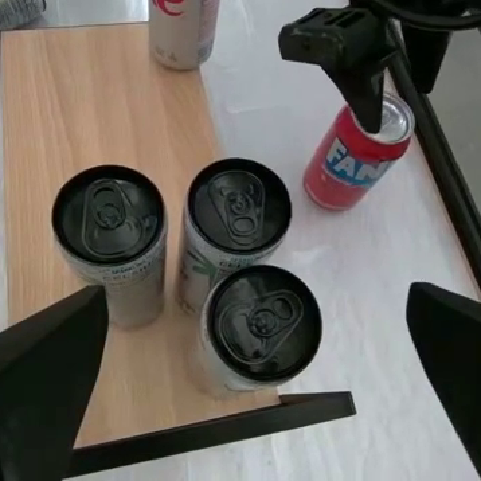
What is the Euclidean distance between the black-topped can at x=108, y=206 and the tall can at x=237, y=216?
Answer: roughly 64 mm
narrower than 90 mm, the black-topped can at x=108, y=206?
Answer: yes
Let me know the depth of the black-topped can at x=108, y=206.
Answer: roughly 215 mm
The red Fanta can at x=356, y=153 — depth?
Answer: roughly 362 mm
